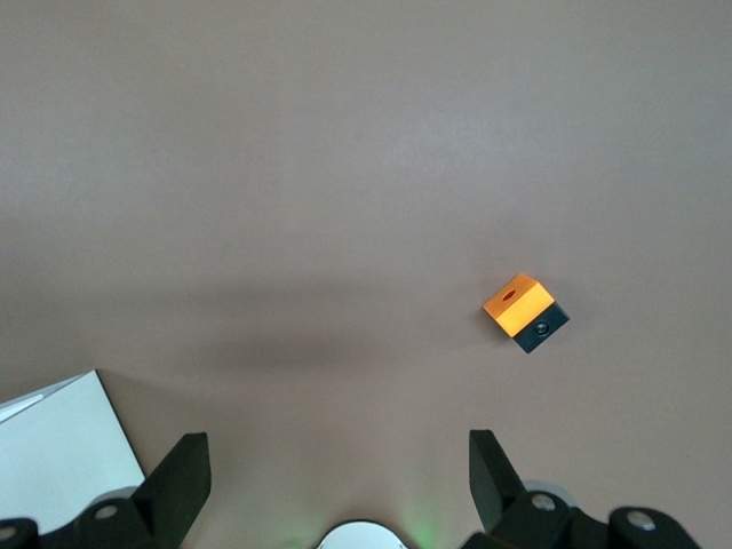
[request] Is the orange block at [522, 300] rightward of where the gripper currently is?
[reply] Yep.
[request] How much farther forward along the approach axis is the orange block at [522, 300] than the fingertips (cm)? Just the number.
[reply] 39.5
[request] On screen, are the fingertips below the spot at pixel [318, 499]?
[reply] Nope.
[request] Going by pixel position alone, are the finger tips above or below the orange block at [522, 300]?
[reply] Below.
